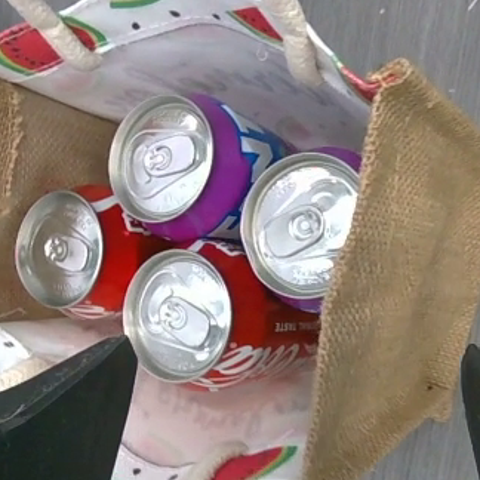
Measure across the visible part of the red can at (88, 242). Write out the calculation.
Actual span ≈ 5.7 cm
Edge pixels: (43, 303), (118, 203)
Span in the image = √((118 − 43)² + (303 − 203)²) = 125 px
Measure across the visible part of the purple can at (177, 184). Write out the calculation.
Actual span ≈ 6.2 cm
Edge pixels: (151, 231), (224, 104)
Span in the image = √((224 − 151)² + (231 − 104)²) = 146 px
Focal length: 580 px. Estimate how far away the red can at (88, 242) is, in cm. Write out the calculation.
Depth = focal length × actual span ÷ span in the image = 580 × 5.7 ÷ 125 = 26.4 cm
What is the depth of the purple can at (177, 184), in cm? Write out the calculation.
Depth = focal length × actual span ÷ span in the image = 580 × 6.2 ÷ 146 = 24.6 cm
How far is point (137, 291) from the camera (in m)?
0.243
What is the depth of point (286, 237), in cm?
21.6
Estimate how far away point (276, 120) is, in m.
0.299
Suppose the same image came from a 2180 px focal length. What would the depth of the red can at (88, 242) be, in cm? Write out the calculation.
Depth = focal length × actual span ÷ span in the image = 2180 × 5.7 ÷ 125 = 99.4 cm
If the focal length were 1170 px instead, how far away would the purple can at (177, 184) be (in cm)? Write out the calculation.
Depth = focal length × actual span ÷ span in the image = 1170 × 6.2 ÷ 146 = 49.7 cm
